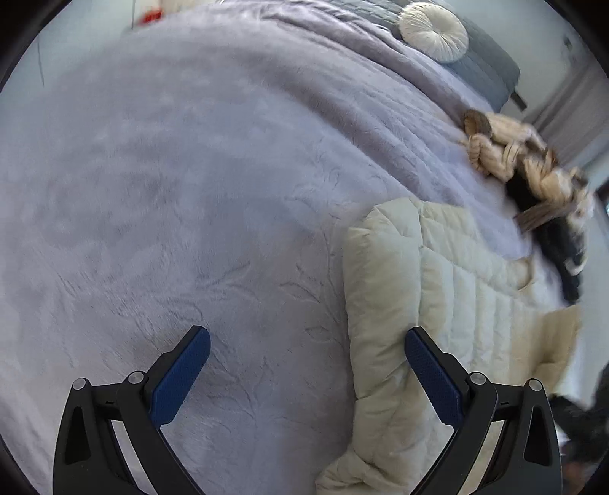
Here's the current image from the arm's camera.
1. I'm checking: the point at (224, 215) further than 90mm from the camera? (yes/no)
yes
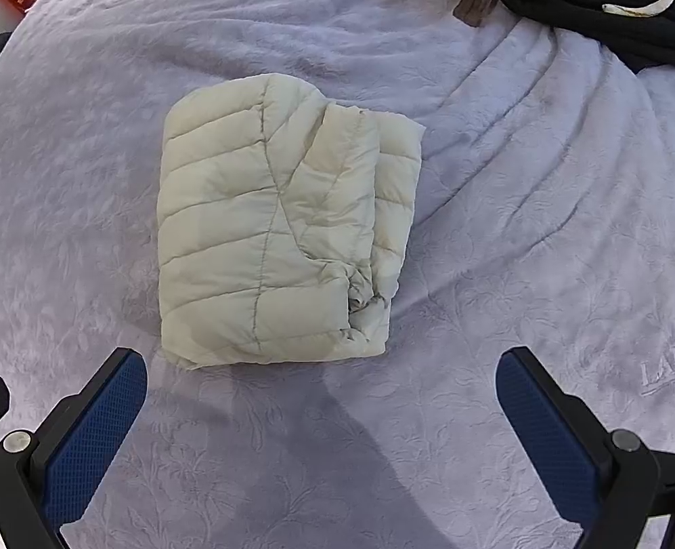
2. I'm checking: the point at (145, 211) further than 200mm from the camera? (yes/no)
yes
